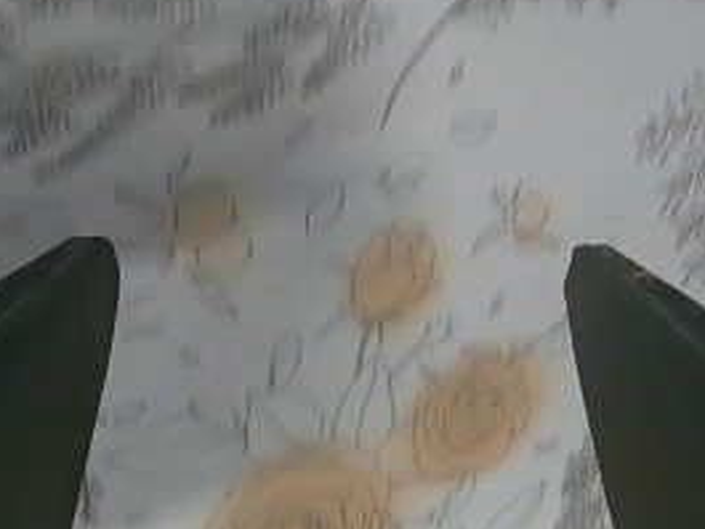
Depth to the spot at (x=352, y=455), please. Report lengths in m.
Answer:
~0.208 meters.
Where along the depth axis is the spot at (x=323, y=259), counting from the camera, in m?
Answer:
~0.187 meters.
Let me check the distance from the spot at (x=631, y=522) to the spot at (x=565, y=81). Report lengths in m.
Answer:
~0.095 meters.
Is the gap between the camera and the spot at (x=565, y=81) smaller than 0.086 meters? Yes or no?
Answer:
No.
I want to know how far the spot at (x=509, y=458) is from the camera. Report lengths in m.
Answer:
~0.224 meters.
